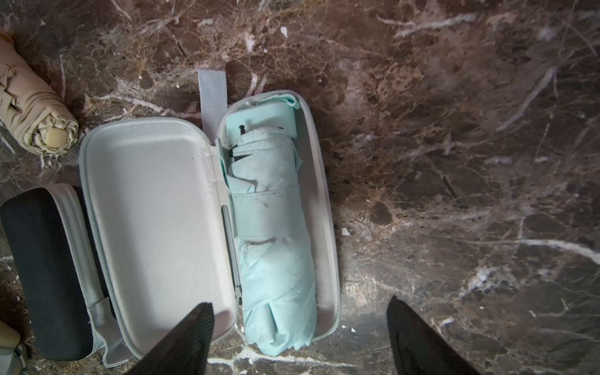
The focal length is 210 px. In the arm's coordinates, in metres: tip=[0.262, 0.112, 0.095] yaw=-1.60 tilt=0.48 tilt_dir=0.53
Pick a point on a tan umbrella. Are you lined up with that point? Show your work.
Tan umbrella: at (47, 130)
Going straight down, the gripper lands at: (323, 257)
Gap right in the picture ≈ -0.276 m
Gap up in the picture ≈ 0.099 m
Picture right, in the arm's axes = (cos(yaw), sin(yaw)) = (cos(-1.60), sin(-1.60)) = (-0.029, -1.000)
Picture up, in the arm's axes = (-sin(yaw), cos(yaw)) = (1.000, -0.029)
Move = gap right × picture right + gap up × picture up = -0.276 × (-0.029, -1.000) + 0.099 × (1.000, -0.029) = (0.107, 0.273) m
Goal = tip + move = (0.262, 0.112) + (0.107, 0.273) = (0.369, 0.385) m
Distance to move = √(0.107² + 0.273²) = 0.293 m
Lined up (within 0.02 m)? 0.293 ≥ 0.02, so no
